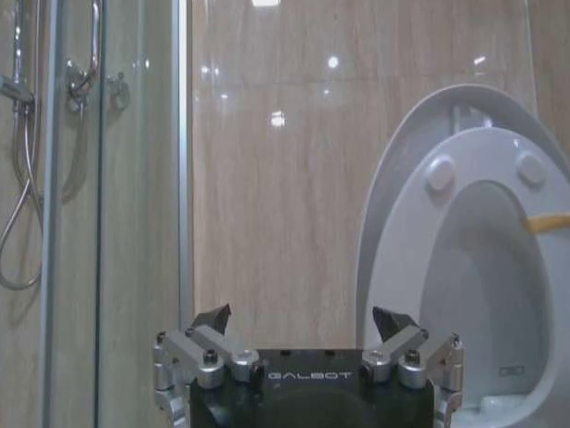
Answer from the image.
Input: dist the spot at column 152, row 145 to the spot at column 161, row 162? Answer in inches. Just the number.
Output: 2.5
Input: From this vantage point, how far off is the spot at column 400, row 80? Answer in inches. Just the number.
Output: 36.8
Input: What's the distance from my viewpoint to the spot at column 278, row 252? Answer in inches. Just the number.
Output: 34.4
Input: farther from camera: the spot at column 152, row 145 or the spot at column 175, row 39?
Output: spot at column 175, row 39
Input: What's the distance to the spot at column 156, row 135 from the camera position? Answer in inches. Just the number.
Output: 30.3
